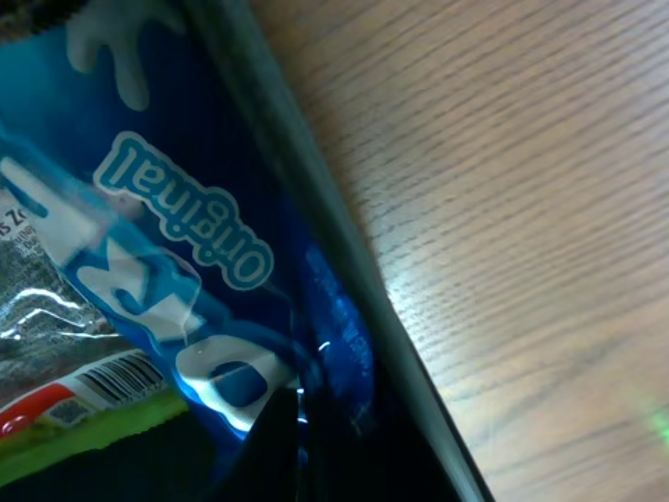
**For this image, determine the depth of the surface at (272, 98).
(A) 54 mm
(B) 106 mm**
(B)

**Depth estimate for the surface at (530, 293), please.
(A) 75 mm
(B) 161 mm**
(B)

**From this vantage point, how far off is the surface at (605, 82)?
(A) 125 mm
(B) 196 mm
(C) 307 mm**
(A)

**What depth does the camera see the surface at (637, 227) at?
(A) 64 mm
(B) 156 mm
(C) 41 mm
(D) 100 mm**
(B)

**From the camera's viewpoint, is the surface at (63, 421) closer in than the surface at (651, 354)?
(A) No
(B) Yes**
(B)

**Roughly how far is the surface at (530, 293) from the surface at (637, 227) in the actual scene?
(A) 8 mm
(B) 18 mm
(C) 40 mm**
(C)

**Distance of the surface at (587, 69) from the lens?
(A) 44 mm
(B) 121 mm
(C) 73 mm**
(B)

